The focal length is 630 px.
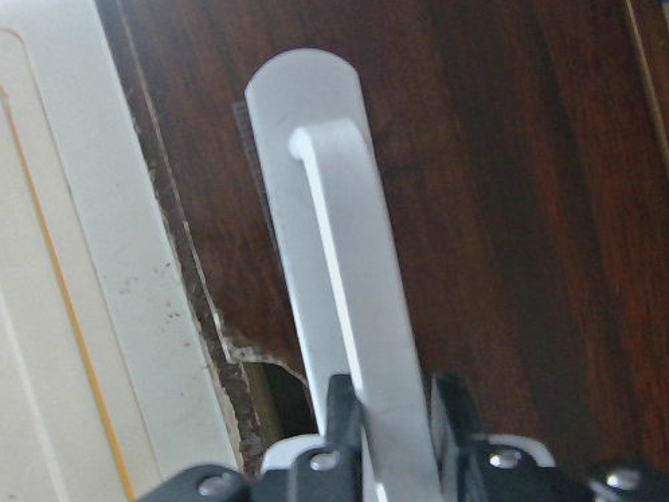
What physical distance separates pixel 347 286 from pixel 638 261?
0.528 feet

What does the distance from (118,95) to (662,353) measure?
0.23m

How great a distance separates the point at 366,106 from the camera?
0.23m

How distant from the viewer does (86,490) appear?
0.23 meters

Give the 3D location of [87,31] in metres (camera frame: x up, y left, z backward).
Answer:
(0.079, 0.088, -0.227)

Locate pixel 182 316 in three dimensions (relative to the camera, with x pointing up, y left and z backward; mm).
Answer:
(-24, 56, -234)

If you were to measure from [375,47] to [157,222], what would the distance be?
10.3 centimetres

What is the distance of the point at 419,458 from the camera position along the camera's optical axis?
136 mm

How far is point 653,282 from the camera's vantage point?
0.25 meters

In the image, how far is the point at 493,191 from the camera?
239 millimetres

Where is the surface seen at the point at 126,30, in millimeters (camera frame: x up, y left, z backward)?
(78, 73, -224)

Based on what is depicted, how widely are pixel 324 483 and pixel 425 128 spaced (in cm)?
16.1

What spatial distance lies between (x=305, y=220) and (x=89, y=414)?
12.9 centimetres

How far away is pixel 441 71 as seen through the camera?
23.5cm

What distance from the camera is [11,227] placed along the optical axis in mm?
228

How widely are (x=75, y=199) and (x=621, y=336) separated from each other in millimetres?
213

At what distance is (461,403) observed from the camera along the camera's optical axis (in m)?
0.14

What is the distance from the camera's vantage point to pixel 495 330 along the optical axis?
0.24 meters
